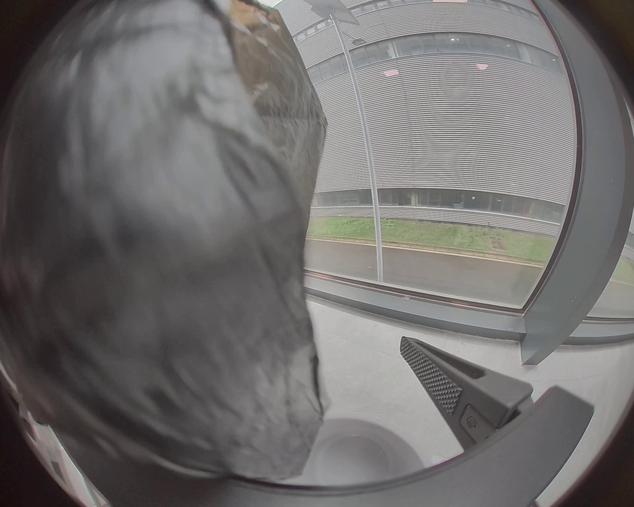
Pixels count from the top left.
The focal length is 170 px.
(1) Identify whichever of the point at (447, 301) and the point at (390, 123) lies farther from the camera.
Solution: point at (447, 301)
(2) What is the distance between the camera and the point at (410, 288), in centimetres? Digits only.
Solution: 51
(3) Identify the one closer to the camera: the point at (412, 206) or the point at (366, 242).
Solution: point at (412, 206)
(4) What's the camera depth reading for the point at (445, 272), in centimetres? Digits only.
Solution: 42
(5) What's the camera's distance to the point at (460, 302), in centimetres? Digits only.
Solution: 41
(6) How far are the point at (366, 242) and the point at (390, 123) from each other, in centimetres? Digits only.
Solution: 33
